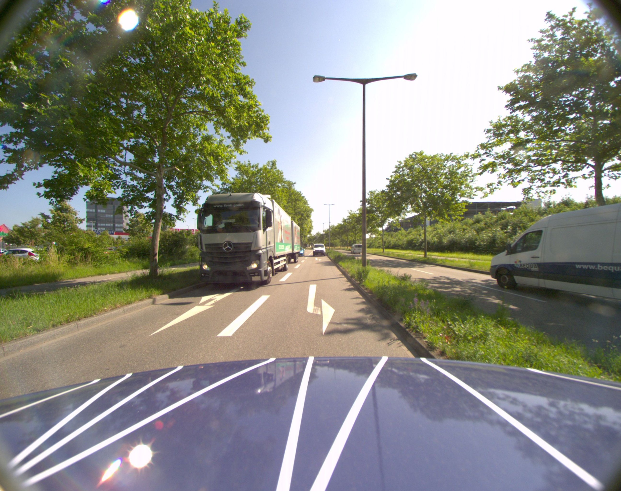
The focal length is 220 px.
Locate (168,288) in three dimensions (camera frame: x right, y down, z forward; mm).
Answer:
(-5092, 1448, 7744)

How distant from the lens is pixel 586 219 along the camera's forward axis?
575cm

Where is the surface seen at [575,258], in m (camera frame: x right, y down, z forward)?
(7.08, 0.28, 5.84)

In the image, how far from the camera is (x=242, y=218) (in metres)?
9.86

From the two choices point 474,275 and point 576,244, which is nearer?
point 576,244

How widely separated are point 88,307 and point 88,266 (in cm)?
1117

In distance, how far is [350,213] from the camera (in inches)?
2645

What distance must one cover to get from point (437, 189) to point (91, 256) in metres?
27.4

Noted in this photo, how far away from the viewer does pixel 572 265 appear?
5.87 m

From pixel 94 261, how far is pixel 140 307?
12210 mm

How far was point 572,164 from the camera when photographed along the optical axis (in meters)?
9.62

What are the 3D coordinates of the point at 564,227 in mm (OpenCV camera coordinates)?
(7185, -574, 6193)

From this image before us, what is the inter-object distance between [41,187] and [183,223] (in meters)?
4.68

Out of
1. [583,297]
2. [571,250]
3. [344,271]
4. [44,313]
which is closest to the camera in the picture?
[44,313]

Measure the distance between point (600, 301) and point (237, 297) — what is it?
32.1ft

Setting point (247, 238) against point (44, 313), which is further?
point (247, 238)

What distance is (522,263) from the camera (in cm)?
735

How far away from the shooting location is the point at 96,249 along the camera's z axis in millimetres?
13918

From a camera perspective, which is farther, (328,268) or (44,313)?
(328,268)

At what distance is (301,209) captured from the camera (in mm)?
36830

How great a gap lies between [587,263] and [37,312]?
43.0 feet

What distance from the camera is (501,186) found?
1275 centimetres

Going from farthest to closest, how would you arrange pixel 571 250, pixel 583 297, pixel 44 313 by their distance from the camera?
1. pixel 571 250
2. pixel 583 297
3. pixel 44 313
